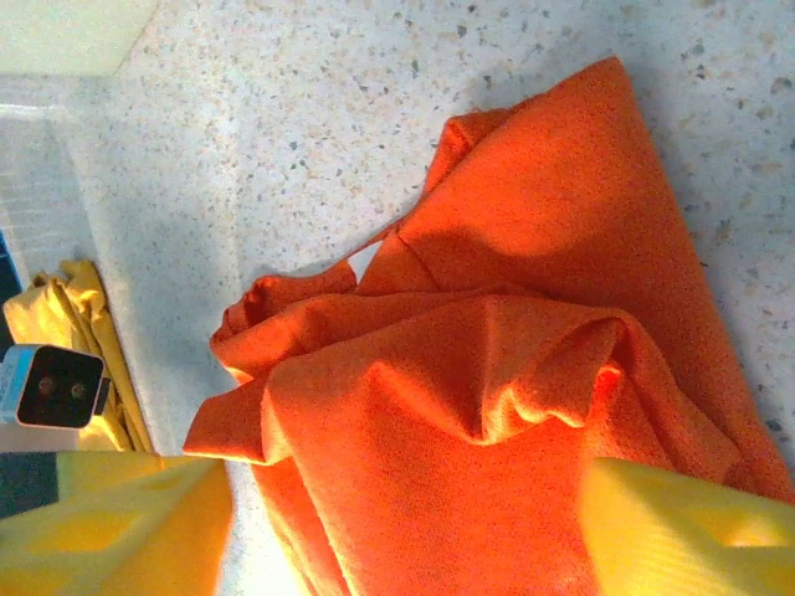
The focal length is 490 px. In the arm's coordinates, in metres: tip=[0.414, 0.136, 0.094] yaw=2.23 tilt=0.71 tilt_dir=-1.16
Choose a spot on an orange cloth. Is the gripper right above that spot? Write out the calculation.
Orange cloth: at (528, 332)
Going straight down, the gripper lands at: (503, 407)
Gap right in the image ~ -0.001 m
Gap up in the image ~ 0.016 m
Image right, in the arm's axes = (cos(yaw), sin(yaw)) = (cos(2.23), sin(2.23)) = (-0.612, 0.790)
Image up, in the arm's axes = (-sin(yaw), cos(yaw)) = (-0.790, -0.612)
Move = gap right * image right + gap up * image up = -0.001 * (-0.612, 0.790) + 0.016 * (-0.790, -0.612) = (-0.012, -0.011) m
Target = tip + move = (0.414, 0.136) + (-0.012, -0.011) = (0.402, 0.125) m
Length of the move = sqrt((-0.012)**2 + (-0.011)**2) = 0.016 m
Lined up (within 0.02 m)? 0.016 < 0.02, so yes
